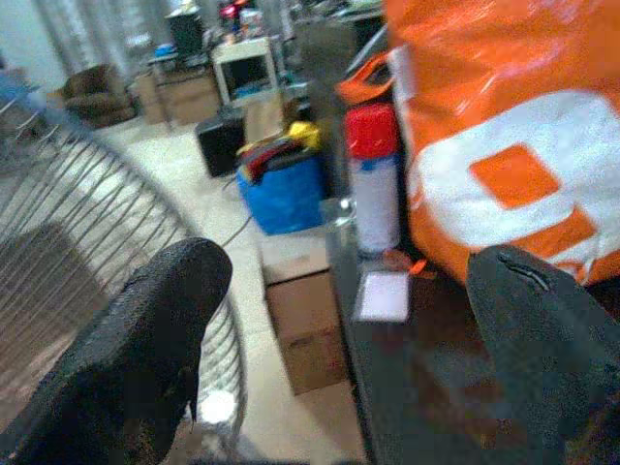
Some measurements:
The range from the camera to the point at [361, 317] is 44cm.
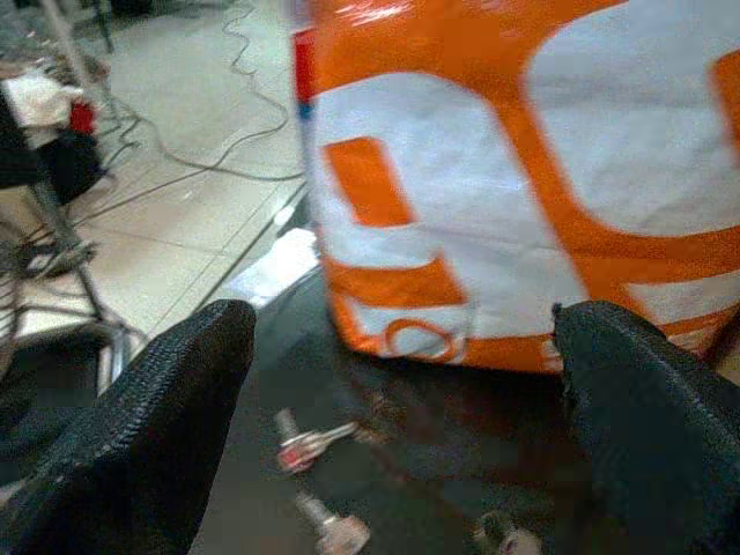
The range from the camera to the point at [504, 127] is 22cm.
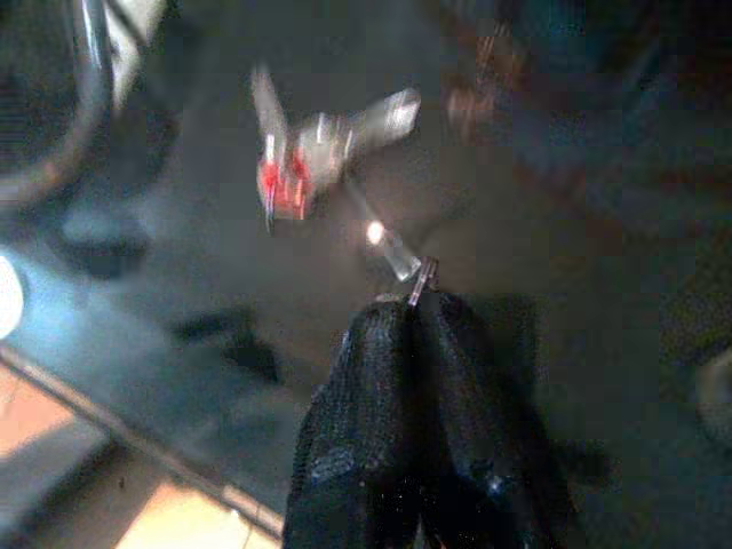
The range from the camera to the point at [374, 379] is 7cm.
